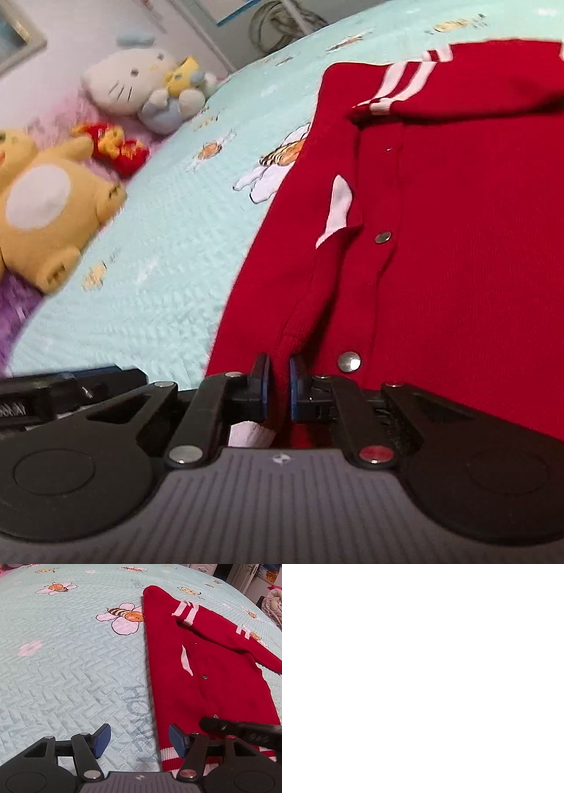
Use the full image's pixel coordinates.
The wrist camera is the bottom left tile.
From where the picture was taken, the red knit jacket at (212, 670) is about 31.5 cm away.
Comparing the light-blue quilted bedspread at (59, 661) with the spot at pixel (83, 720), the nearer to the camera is the spot at pixel (83, 720).
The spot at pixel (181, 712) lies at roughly 23.2 cm from the camera.
